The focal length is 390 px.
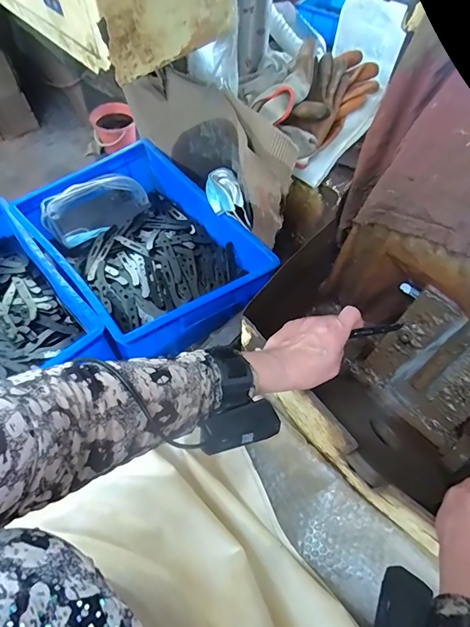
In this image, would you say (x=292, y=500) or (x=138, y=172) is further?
(x=138, y=172)

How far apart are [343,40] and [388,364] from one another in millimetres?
549

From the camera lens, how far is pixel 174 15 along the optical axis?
441 mm

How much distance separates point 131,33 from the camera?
1.376ft

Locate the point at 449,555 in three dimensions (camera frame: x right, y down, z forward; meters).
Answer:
(0.187, 0.212, 0.337)

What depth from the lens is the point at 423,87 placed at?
46.4cm

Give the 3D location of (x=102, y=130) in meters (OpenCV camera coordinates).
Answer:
(-0.669, -0.927, 1.953)

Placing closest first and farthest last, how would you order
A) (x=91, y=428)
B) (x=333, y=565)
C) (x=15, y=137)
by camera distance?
(x=91, y=428), (x=333, y=565), (x=15, y=137)

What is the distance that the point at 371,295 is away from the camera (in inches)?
25.10

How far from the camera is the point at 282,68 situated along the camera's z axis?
0.608 meters

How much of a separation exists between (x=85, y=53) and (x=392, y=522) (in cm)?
68.3

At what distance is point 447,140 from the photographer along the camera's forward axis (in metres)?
0.436

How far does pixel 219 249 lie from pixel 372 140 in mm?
337

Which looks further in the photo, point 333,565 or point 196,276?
point 196,276

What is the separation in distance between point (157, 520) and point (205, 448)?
0.714 feet

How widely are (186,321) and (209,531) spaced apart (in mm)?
294

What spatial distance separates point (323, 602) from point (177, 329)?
0.403 m

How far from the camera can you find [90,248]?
76.8 centimetres

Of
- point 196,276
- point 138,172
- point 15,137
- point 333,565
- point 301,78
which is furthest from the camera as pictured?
point 15,137

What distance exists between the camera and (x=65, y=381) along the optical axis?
0.875ft

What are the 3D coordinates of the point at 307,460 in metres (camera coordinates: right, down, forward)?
(0.098, 0.199, 0.523)

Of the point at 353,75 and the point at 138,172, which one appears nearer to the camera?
the point at 353,75

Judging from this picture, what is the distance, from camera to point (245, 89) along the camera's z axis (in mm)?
628
